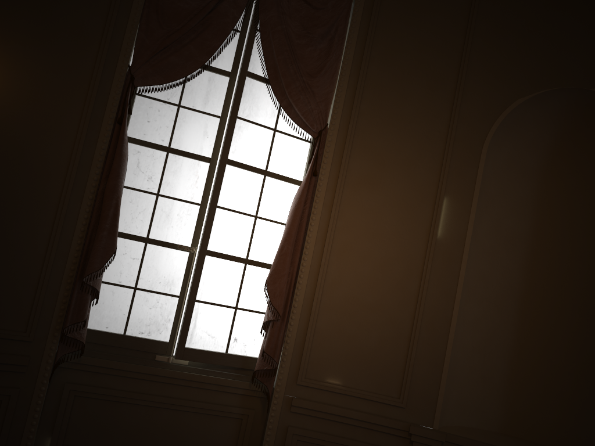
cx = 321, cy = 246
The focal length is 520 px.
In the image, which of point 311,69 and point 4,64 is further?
point 311,69

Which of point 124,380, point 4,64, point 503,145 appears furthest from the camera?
point 503,145

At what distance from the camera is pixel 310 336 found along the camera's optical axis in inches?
130

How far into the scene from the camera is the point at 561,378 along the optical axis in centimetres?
335

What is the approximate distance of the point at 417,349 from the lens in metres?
3.26

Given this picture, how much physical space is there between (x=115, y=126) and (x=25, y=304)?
1142 millimetres

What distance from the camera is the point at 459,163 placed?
3.37 meters

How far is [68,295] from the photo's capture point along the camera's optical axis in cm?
299

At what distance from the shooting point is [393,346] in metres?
3.28

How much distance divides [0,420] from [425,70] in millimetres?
3335

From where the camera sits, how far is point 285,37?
346 cm

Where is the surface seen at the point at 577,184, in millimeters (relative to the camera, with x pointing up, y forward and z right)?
(425, 3536, 1761)

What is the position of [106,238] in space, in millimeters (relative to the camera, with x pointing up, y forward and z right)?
(45, 2948, -1231)

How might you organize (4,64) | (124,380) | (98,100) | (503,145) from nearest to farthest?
1. (4,64)
2. (98,100)
3. (124,380)
4. (503,145)

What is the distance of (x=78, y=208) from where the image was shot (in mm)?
3021

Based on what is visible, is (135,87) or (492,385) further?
(492,385)

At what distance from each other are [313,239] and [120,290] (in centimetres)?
129

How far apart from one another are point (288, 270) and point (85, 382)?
146 centimetres

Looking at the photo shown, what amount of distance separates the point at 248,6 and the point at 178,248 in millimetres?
1687

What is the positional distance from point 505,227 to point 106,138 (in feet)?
8.75

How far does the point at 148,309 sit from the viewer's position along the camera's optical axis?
3.36 metres

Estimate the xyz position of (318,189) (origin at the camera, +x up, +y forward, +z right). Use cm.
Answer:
(38, 340, -2)
